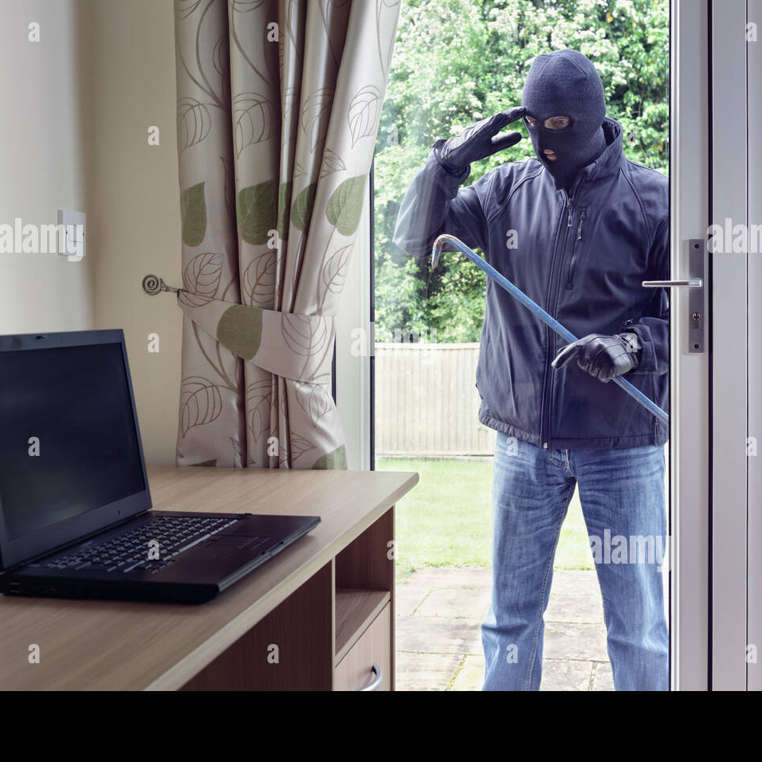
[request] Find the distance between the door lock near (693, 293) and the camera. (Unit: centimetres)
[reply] 217.8 cm.
